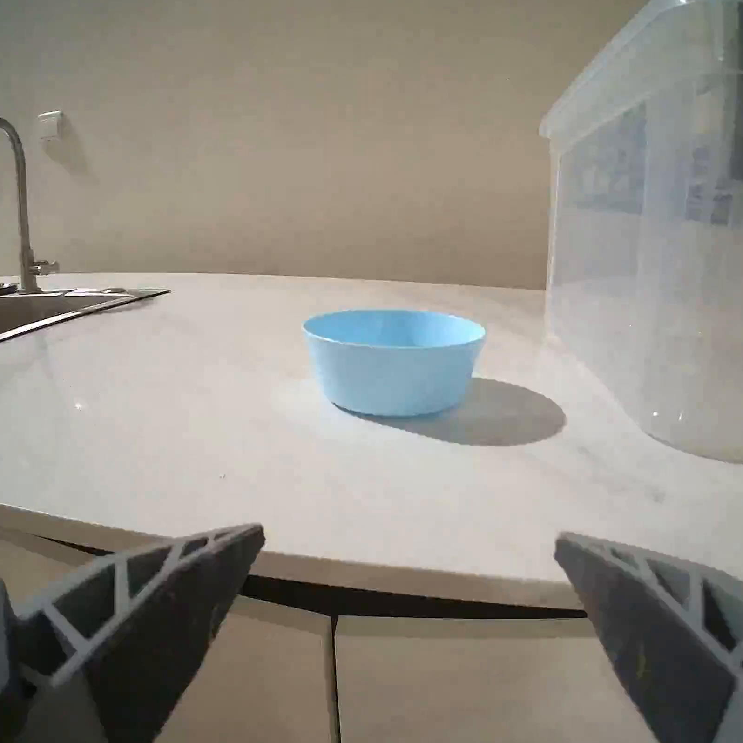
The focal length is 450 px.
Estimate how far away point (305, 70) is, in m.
0.970
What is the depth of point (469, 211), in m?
1.092
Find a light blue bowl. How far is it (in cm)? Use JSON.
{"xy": [381, 362], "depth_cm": 24.6}
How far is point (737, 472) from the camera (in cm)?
22.7
